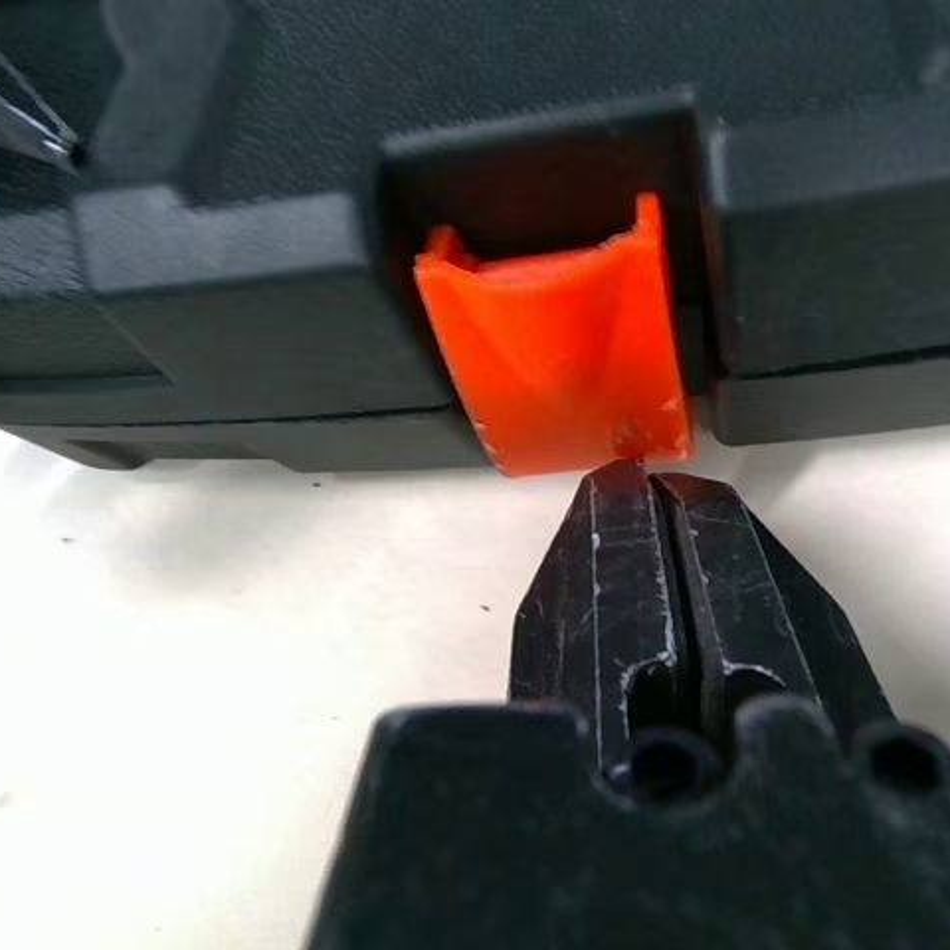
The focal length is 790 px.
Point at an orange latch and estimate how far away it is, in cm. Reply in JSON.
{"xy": [557, 357], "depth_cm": 9.0}
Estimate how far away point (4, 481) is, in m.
0.149
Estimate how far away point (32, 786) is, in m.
0.121
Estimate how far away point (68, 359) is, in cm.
10.2
